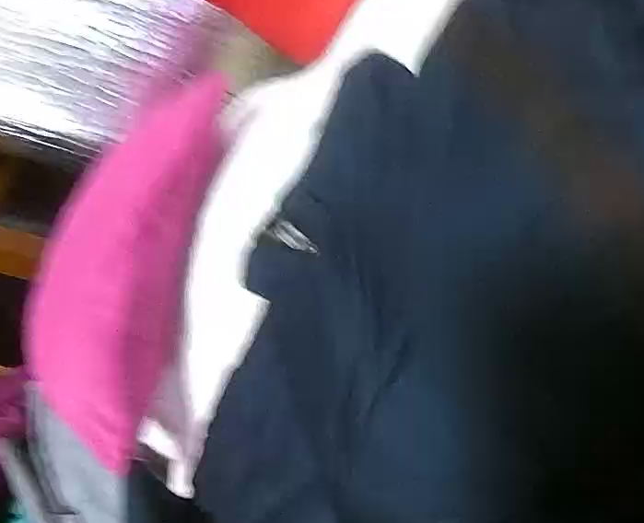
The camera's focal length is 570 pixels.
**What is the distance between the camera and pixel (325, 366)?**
Approximately 31.1 cm.

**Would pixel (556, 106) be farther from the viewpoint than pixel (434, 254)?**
No.

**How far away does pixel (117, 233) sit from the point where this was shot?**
Approximately 51.5 cm.

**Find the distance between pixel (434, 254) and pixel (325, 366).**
Approximately 11.3 cm.

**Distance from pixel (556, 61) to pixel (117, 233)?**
Approximately 42.8 cm.

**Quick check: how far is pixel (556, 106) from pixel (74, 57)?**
Approximately 88.0 cm.

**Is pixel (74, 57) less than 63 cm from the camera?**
No.

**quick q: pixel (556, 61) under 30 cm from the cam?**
Yes.

